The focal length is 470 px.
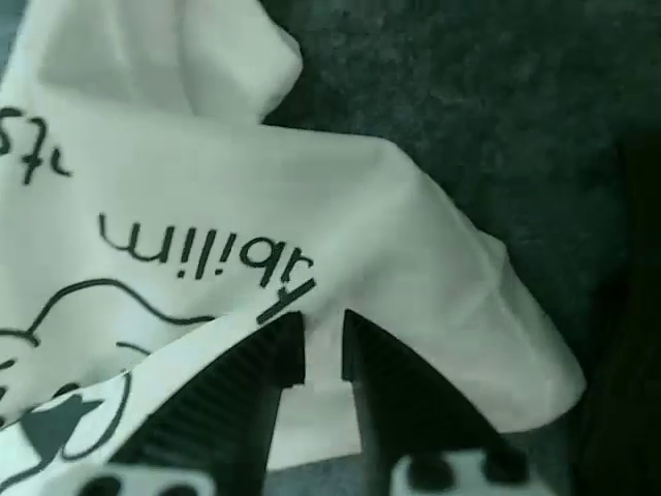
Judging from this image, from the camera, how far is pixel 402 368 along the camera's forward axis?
0.12 meters

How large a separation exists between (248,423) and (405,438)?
0.111 feet

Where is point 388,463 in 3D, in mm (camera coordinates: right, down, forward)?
(13, 43, 92)

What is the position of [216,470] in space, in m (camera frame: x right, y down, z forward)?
(-0.020, 0.044, 0.091)

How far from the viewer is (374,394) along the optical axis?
4.39 inches

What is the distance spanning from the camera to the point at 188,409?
0.11 meters

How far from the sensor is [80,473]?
0.276 ft

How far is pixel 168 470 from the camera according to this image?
88 millimetres

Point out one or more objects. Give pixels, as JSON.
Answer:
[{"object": "white shirt", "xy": [259, 176]}]

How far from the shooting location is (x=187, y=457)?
0.09m

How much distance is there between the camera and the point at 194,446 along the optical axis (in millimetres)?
96

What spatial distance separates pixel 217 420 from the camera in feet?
0.34

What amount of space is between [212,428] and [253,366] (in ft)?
0.07
